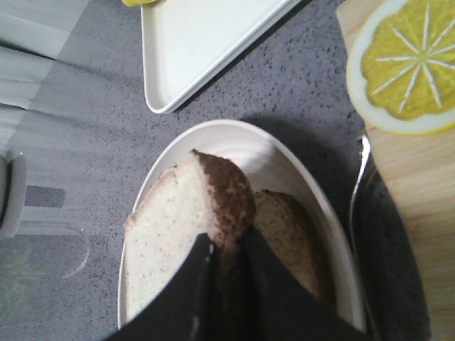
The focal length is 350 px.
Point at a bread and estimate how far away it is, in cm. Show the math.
Position in the image: (283, 222)
Endpoints: (260, 192), (333, 290)
Span in the image = √((333 − 260)² + (290 − 192)²) = 122 px
Actual span ≈ 5.3 cm
Distance from the camera = focal length × actual span / span in the image = 350 × 5.3 / 122 = 15.2 cm
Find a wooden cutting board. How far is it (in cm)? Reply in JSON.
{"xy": [416, 165], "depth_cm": 12.3}
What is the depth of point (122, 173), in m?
0.352
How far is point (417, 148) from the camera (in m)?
0.124
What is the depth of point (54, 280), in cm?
45.7
